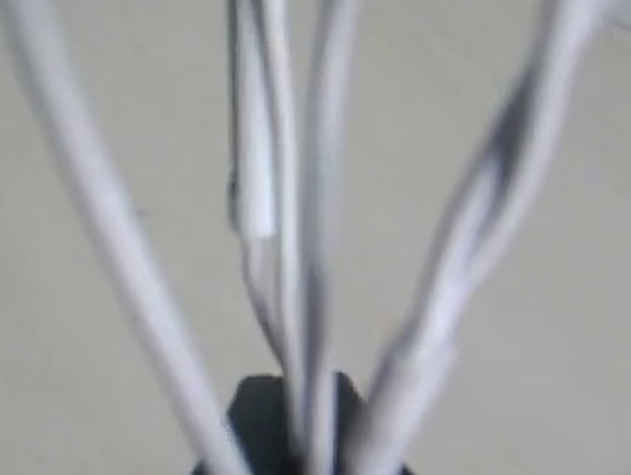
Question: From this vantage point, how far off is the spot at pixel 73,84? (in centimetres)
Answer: 54 cm.

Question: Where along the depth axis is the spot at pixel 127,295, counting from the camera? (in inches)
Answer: 18 in.

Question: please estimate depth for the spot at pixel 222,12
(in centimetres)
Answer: 60 cm.

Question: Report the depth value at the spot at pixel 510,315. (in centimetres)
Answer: 48 cm.

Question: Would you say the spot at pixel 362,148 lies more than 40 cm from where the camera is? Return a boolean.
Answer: True

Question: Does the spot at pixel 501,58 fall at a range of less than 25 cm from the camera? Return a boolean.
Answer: False

